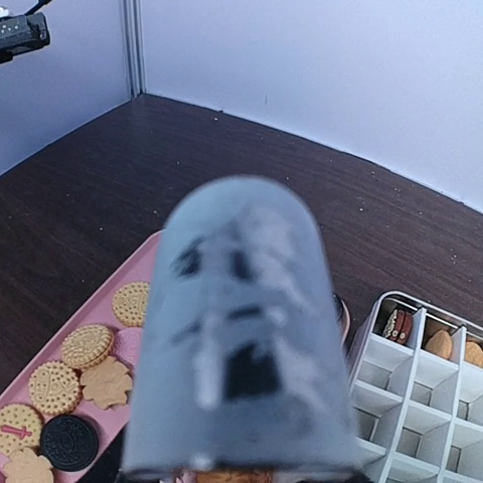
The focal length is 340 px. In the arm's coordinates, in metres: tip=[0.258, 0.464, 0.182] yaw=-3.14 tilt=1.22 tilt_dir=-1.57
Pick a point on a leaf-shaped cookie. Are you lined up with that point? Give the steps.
Leaf-shaped cookie: pixel (107, 382)
Spot straight below the gripper: (221, 479)
Offset right in the picture ≈ -0.088 m
Offset up in the picture ≈ 0.068 m
Picture right, in the arm's axes = (cos(yaw), sin(yaw)) = (cos(-3.14), sin(-3.14)) = (-1.000, -0.002)
Picture up, in the arm's axes = (-sin(yaw), cos(yaw)) = (0.002, -1.000)
Move = offset right * picture right + offset up * picture up = -0.088 * (-1.000, -0.002) + 0.068 * (0.002, -1.000) = (0.088, -0.068) m
Target = tip + move = (0.258, 0.464) + (0.088, -0.068) = (0.346, 0.396) m
Distance to move = sqrt(0.088^2 + (-0.068)^2) = 0.111 m
Lined up (within 0.02 m)? 0.111 >= 0.02, so no
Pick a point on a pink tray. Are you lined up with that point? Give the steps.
Pink tray: pixel (136, 269)
Spot straight below the gripper: (221, 479)
Offset right in the picture ≈ -0.085 m
Offset up in the picture ≈ 0.196 m
Picture right, in the arm's axes = (cos(yaw), sin(yaw)) = (cos(-3.14), sin(-3.14)) = (-1.000, -0.002)
Picture up, in the arm's axes = (-sin(yaw), cos(yaw)) = (0.002, -1.000)
Move = offset right * picture right + offset up * picture up = -0.085 * (-1.000, -0.002) + 0.196 * (0.002, -1.000) = (0.085, -0.196) m
Target = tip + move = (0.258, 0.464) + (0.085, -0.196) = (0.343, 0.268) m
Distance to move = sqrt(0.085^2 + (-0.196)^2) = 0.214 m
Lined up (within 0.02 m)? 0.214 >= 0.02, so no
